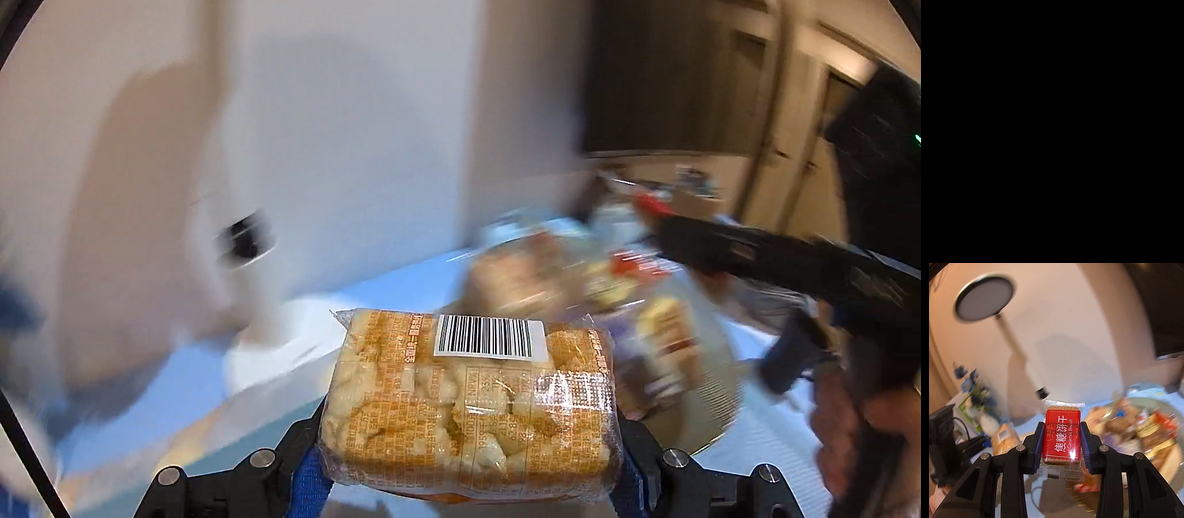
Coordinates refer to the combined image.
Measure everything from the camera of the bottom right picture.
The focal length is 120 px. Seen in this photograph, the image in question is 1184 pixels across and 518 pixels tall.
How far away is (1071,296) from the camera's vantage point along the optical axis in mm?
258

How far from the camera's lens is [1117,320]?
0.859ft

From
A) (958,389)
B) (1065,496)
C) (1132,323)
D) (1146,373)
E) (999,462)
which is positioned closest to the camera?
(999,462)

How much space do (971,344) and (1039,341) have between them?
14.18 inches

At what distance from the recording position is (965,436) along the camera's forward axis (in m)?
0.52

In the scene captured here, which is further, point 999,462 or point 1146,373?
point 1146,373

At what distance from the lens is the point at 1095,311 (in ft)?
0.88

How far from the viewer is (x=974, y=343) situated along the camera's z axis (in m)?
0.42

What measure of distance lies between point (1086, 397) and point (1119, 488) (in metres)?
0.40

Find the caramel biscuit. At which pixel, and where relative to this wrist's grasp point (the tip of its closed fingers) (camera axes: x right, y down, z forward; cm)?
(1061,438), offset (-0.1, 0.3, -2.4)

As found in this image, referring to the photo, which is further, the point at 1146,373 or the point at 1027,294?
the point at 1146,373

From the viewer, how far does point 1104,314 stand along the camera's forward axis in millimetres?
263

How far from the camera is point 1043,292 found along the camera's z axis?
26.7cm

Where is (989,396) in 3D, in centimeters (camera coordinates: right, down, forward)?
(-27.7, 2.4, 44.2)

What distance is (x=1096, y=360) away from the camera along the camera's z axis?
0.34 metres

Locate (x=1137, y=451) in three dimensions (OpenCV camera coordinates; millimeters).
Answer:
(133, 100, 148)

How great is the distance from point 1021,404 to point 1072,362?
314 mm

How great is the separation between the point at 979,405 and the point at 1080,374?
0.43 meters
